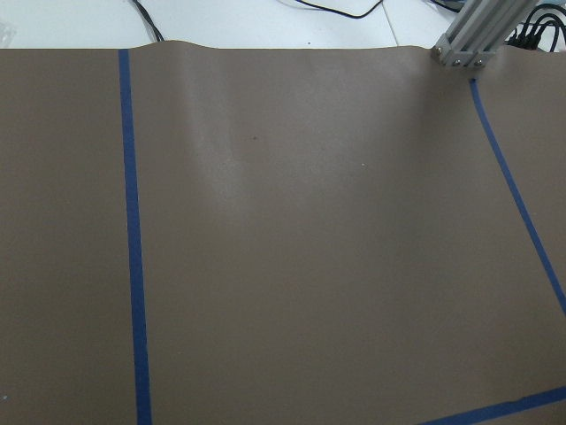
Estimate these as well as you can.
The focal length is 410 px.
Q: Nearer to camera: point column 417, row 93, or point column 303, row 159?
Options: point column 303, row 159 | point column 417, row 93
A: point column 303, row 159
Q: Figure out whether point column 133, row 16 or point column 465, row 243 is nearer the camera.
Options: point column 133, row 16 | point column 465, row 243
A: point column 465, row 243
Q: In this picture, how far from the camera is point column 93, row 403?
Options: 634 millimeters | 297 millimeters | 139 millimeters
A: 297 millimeters
